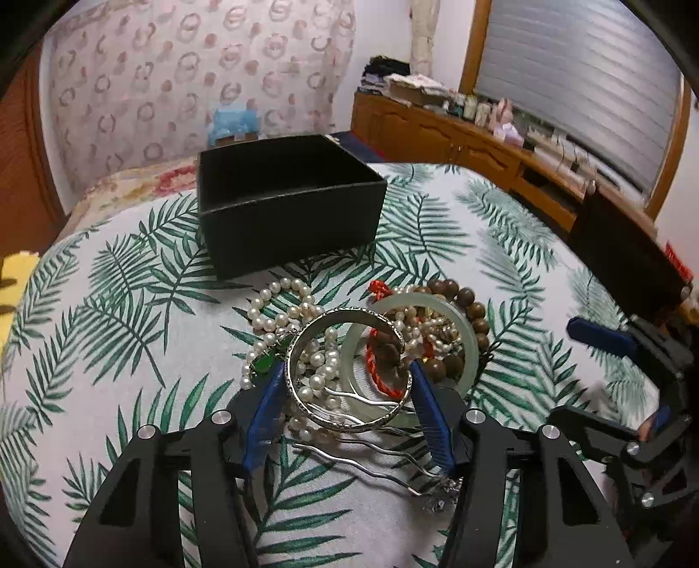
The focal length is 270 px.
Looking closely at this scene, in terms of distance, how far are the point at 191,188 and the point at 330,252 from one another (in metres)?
0.922

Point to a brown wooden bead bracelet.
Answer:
(472, 310)

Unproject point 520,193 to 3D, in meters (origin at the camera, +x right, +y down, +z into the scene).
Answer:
(0.808, -0.493, 1.017)

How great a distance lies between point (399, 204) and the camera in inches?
10.60

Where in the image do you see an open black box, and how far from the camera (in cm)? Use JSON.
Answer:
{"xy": [284, 197], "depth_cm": 14.8}

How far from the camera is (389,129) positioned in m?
1.623

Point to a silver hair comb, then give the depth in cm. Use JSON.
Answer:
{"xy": [377, 474], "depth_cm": 10.8}

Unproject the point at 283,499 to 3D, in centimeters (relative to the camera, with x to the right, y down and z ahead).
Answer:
(-3.0, 9.2, 9.4)

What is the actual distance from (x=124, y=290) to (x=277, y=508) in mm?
186

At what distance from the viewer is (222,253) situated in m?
0.155

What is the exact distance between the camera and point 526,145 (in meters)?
1.124

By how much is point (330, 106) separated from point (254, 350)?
2.217 m

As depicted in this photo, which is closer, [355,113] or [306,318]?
[306,318]

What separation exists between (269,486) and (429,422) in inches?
3.10

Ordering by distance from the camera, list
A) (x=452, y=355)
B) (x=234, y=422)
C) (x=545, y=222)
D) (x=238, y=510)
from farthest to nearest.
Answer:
(x=545, y=222)
(x=452, y=355)
(x=234, y=422)
(x=238, y=510)

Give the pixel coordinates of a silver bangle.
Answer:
(306,358)

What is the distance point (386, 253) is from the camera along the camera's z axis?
0.213 metres

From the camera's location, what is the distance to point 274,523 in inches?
3.36

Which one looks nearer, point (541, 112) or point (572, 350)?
point (572, 350)

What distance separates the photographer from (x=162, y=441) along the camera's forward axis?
0.061m

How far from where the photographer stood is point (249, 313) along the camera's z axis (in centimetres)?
15.4
